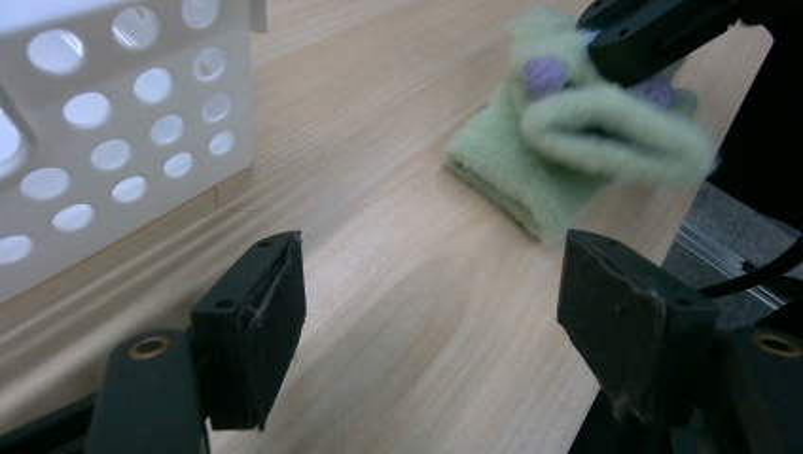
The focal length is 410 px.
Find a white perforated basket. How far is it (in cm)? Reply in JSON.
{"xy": [125, 114], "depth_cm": 9.7}
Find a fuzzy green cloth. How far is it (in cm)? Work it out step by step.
Position in the image: (571, 135)
Endpoints: (526, 228), (618, 85)
Span in pixels = sqrt((618 - 526)^2 + (228 - 85)^2) = 170 px
True span ≈ 5.9 cm
Distance from the camera = focal length * true span / span in pixels = 410 * 5.9 / 170 = 14.2 cm
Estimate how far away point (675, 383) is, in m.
0.065
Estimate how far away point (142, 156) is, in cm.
11.1
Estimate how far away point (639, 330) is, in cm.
6.9
